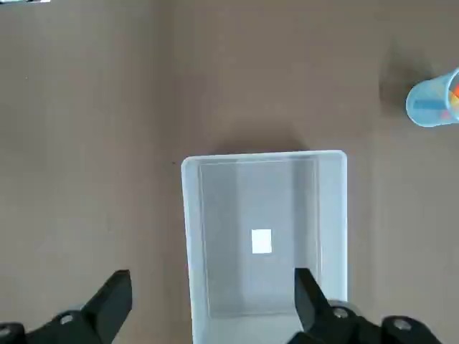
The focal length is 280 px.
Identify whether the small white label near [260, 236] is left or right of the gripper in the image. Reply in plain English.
Measured against the claw, the small white label near [260, 236] lies right.
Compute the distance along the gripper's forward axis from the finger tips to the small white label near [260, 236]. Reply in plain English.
In the pointing direction, the distance still to close between the jaws and the small white label near [260, 236] is 34.5 centimetres.
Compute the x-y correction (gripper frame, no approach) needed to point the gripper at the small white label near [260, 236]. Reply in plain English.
The in-plane displacement from the gripper axis to the small white label near [260, 236] amounts to 6.3 centimetres right and 10.2 centimetres down.
